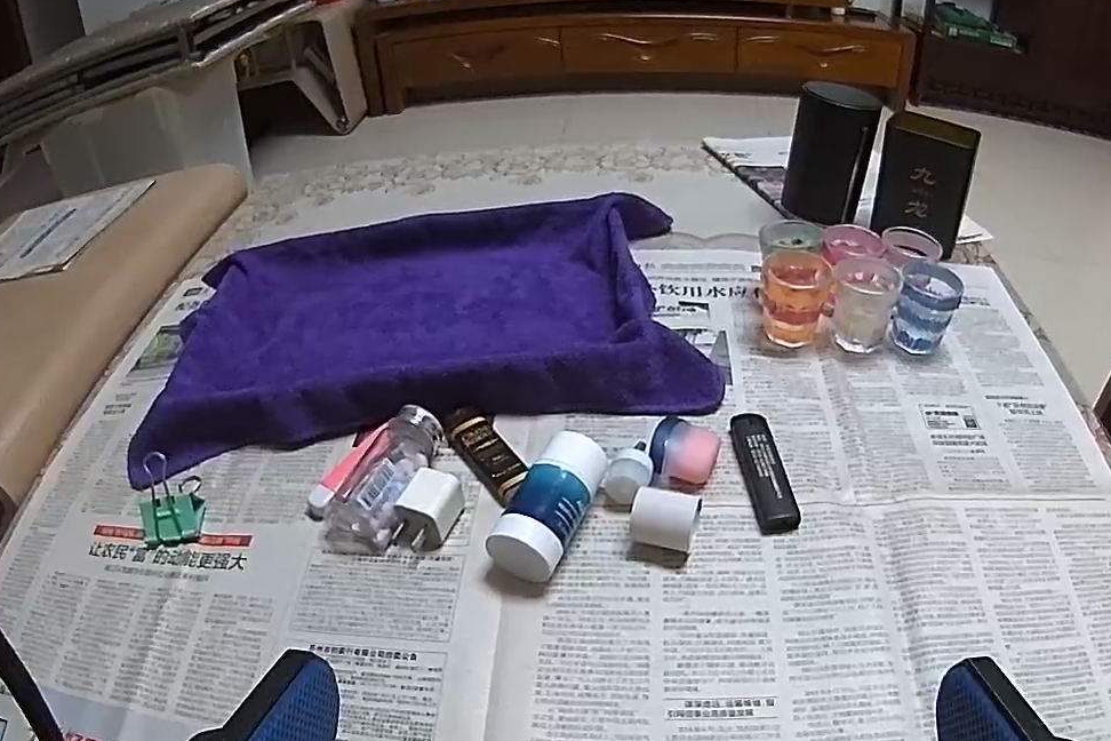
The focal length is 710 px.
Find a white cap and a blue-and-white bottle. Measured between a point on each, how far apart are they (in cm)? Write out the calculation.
White cap: pixel (665, 522), depth ≈ 34.1 cm
Blue-and-white bottle: pixel (544, 506), depth ≈ 33.5 cm
Difference in the image plane ≈ 5.9 cm
Depth difference = 34.1 − 33.5 = 0.6 cm
Distance = √(difference in the image plane² + depth difference²) = √(5.9² + 0.6²) = 5.9 cm
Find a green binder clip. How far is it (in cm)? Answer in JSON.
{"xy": [173, 518], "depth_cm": 35.2}
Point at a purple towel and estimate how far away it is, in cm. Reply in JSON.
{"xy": [430, 317], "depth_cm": 49.2}
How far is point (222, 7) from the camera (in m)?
1.10
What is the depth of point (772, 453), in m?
0.39
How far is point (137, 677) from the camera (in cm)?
29.1
